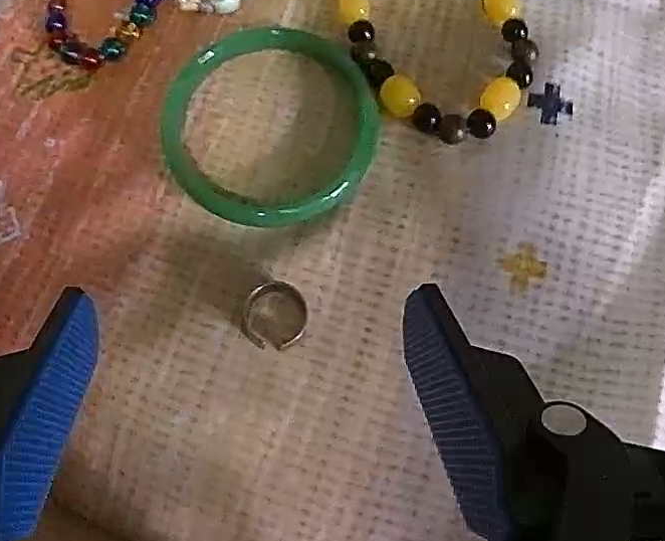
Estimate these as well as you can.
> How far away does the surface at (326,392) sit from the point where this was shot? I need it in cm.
Maybe 18.3 centimeters.
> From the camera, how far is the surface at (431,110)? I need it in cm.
It's about 19.6 centimeters away.
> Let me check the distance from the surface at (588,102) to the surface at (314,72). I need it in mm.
Close to 98 millimeters.
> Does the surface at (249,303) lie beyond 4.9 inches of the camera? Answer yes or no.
yes
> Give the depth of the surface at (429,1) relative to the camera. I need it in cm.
The camera is 21.2 centimeters from the surface at (429,1).
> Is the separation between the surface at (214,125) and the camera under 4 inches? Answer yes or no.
no
